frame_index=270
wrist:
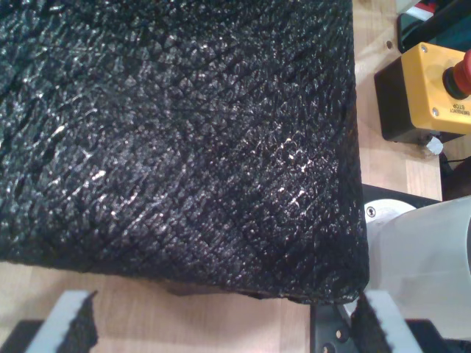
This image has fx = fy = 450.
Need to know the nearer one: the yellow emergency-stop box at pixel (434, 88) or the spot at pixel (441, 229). The spot at pixel (441, 229).
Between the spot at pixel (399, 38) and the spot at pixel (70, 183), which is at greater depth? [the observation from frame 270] The spot at pixel (399, 38).
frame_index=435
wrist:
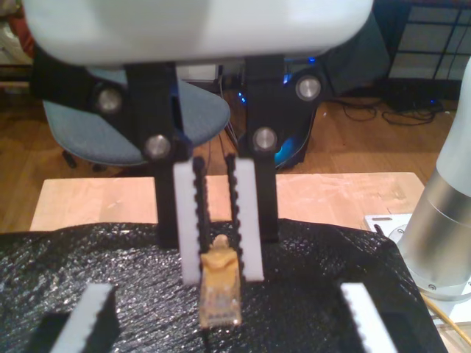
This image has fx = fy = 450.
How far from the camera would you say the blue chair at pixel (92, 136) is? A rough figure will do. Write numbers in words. One hundred twenty-six centimetres.
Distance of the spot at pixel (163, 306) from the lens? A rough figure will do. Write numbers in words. Forty-four centimetres.
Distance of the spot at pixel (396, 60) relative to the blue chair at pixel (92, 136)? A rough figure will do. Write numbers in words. Two hundred three centimetres.
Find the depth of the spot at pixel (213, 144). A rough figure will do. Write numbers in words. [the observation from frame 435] Two hundred twenty-one centimetres.
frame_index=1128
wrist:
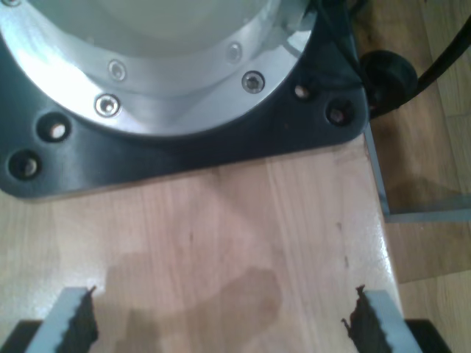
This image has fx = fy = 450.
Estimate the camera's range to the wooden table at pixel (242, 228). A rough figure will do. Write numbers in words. Seventeen centimetres.
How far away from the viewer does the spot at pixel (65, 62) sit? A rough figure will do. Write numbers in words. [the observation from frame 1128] Thirteen centimetres.
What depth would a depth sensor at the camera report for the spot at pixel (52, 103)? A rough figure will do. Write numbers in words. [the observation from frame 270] Twenty-one centimetres.
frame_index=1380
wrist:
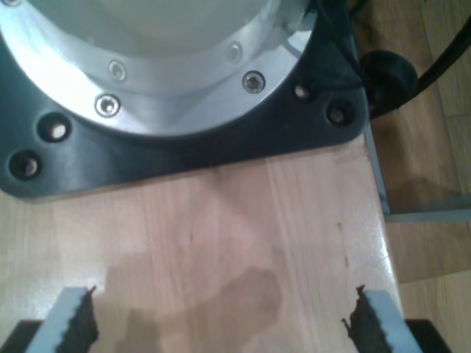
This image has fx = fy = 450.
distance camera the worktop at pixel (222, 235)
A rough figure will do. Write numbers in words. Seventeen centimetres.
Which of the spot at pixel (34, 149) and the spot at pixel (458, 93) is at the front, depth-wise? The spot at pixel (34, 149).
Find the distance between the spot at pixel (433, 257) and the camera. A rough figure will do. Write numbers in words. Eighty-three centimetres.
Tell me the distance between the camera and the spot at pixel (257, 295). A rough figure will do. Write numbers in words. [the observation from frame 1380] Seventeen centimetres.
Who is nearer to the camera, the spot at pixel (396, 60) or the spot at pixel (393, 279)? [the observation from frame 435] The spot at pixel (393, 279).
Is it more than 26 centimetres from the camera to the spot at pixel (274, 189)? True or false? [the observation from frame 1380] False.
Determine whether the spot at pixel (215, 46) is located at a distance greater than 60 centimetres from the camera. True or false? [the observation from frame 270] False.
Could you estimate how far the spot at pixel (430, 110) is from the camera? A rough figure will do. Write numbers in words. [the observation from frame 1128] Eighty-six centimetres.
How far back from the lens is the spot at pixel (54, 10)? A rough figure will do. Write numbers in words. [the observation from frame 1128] Nine centimetres.
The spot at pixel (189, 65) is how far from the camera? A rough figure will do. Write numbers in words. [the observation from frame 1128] Eleven centimetres.
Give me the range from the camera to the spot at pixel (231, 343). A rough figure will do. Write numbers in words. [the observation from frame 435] Forty-two centimetres.
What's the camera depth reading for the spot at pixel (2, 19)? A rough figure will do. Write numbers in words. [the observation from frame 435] One hundred ninety centimetres.
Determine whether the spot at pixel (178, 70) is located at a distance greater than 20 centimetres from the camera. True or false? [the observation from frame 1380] False.
